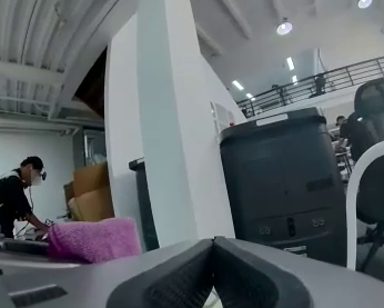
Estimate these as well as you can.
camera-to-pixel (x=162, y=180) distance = 589 millimeters.
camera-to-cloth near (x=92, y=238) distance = 109 millimeters.
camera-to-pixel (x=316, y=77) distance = 4407 millimeters.
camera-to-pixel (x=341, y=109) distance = 3810 millimeters.
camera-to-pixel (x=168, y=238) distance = 580 millimeters.
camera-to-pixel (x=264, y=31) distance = 4779 millimeters.
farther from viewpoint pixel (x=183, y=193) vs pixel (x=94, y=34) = Pixel (x=94, y=34).
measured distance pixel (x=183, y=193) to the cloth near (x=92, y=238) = 428 millimeters.
